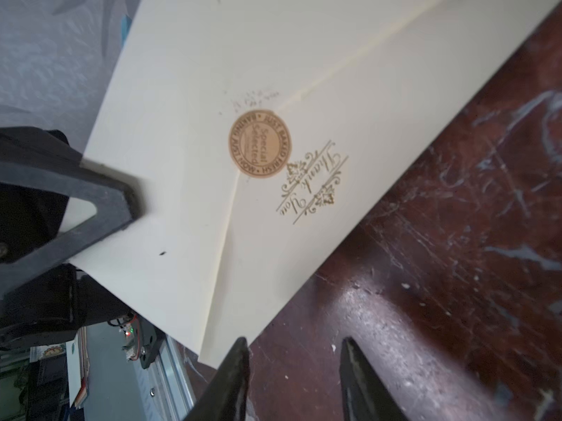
- Distance between the spot at pixel x=385, y=341 and the spot at pixel x=74, y=65 please
(Unit: centimeters) Number only.
= 60.1
- Depth of the spot at pixel x=431, y=285 from the viewer? (Unit: centimeters) Number only.
= 10.9
- Which sits further from the lens, the spot at pixel x=74, y=65 or the spot at pixel x=495, y=101?
= spot at pixel x=74, y=65
- Please tell me whether the spot at pixel x=27, y=214 or the spot at pixel x=354, y=27 is farther from the camera.
= spot at pixel x=27, y=214
- I want to know how far the spot at pixel x=559, y=270 is from the camera. (Unit: centimeters) Number only.
= 8.1
- How far off is the spot at pixel x=385, y=341 from whoever took this picture? (Unit: centimeters) Number only.
= 12.2
- Based on this photo, what's the distance between the spot at pixel x=354, y=27 and the spot at pixel x=495, y=101? (Unit: centimeters) Number only.
= 7.0
